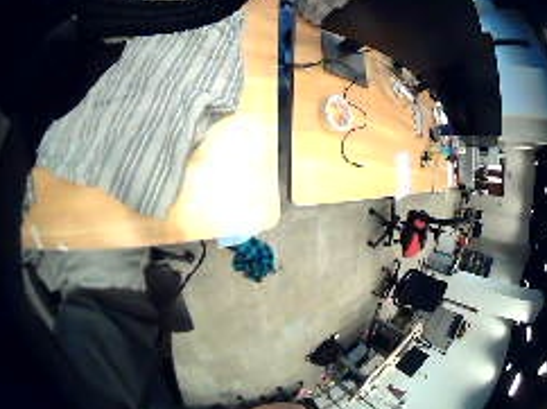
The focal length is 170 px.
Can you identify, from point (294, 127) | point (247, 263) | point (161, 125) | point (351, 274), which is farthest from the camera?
point (351, 274)

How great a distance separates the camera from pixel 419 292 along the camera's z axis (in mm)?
1323

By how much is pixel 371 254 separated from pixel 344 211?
727mm

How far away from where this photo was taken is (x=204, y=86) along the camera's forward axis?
0.277 m

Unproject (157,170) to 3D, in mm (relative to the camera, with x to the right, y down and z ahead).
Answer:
(-194, -54, 257)

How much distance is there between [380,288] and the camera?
1.952 meters

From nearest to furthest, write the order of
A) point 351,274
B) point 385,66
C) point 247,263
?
point 385,66
point 247,263
point 351,274

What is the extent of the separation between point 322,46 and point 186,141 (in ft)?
1.682

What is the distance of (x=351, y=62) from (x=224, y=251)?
48.51 inches

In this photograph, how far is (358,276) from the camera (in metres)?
1.718

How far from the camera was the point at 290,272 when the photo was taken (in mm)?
1360

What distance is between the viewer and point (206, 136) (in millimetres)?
309

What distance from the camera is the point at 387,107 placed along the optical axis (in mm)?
603

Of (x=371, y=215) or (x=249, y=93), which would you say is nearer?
(x=249, y=93)

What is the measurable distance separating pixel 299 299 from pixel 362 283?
881 mm

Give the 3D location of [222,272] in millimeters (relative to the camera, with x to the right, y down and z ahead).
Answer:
(-355, 469, 1150)

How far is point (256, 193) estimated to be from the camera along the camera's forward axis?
0.356m

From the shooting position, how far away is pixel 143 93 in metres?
0.230

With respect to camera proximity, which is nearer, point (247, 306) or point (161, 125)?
point (161, 125)

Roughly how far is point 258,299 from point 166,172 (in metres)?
1.273

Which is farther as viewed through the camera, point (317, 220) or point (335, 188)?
point (317, 220)

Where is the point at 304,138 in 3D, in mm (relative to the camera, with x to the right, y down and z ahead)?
(79, -173, 437)

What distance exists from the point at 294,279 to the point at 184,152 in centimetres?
135.3
